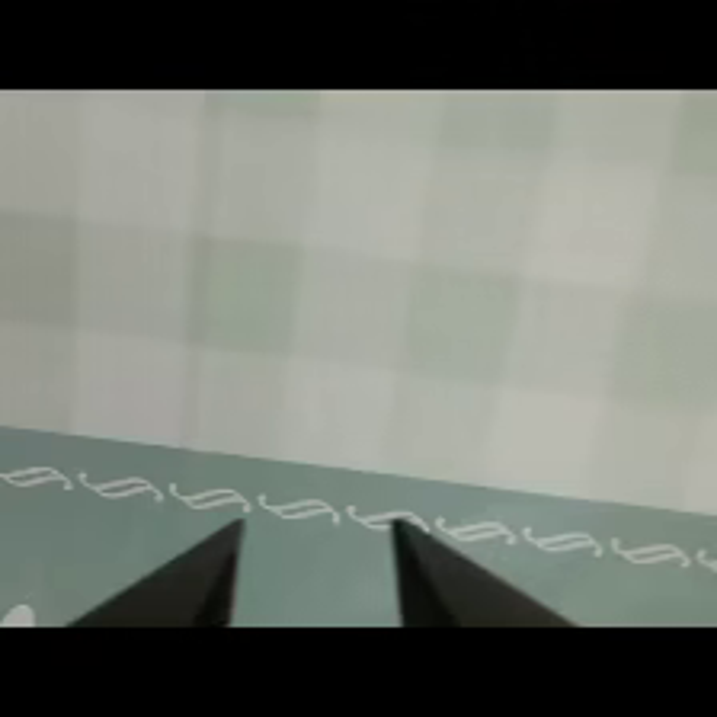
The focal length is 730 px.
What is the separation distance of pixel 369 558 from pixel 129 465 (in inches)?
4.24

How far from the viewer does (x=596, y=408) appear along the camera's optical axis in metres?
0.29

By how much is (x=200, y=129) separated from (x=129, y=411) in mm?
110

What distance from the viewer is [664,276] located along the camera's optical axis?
0.28 m

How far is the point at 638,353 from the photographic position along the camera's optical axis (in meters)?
0.28

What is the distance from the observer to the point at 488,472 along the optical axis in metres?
0.30

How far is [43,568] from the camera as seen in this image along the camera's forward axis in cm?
31.2

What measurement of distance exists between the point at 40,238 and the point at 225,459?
0.360 ft

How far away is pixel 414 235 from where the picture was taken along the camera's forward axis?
0.886 feet

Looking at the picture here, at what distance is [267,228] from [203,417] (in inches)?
3.10

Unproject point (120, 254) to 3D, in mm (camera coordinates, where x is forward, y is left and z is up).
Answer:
(272, 71, 53)

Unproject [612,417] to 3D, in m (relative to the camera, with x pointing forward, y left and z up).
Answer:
(0.293, -0.120, -0.008)

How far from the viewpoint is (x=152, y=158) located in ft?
0.85

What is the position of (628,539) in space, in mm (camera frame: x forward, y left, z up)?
(309, -134, -59)

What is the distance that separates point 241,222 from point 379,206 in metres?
0.05

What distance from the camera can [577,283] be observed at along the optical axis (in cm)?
27.5

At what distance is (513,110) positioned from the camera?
0.26 meters
